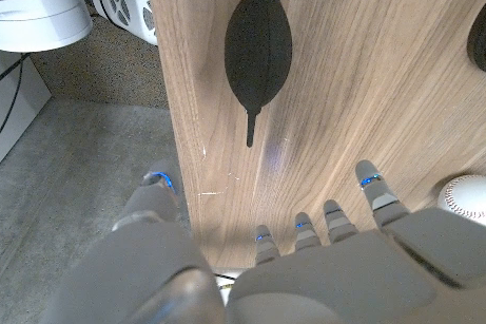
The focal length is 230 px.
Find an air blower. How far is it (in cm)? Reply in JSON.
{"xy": [257, 52], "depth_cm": 16.9}
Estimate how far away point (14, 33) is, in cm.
33.2
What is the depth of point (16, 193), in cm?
90.8
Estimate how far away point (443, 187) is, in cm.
35.5
